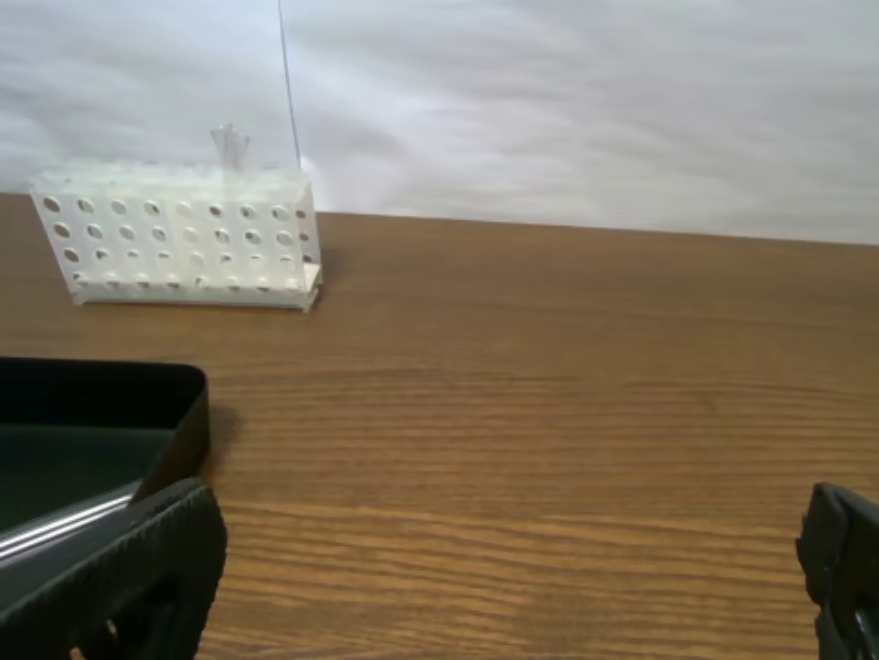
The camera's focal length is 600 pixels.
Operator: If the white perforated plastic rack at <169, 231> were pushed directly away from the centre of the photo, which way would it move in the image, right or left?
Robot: left
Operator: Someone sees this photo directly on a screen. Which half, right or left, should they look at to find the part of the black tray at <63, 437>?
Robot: left
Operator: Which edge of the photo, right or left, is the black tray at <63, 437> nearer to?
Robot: left
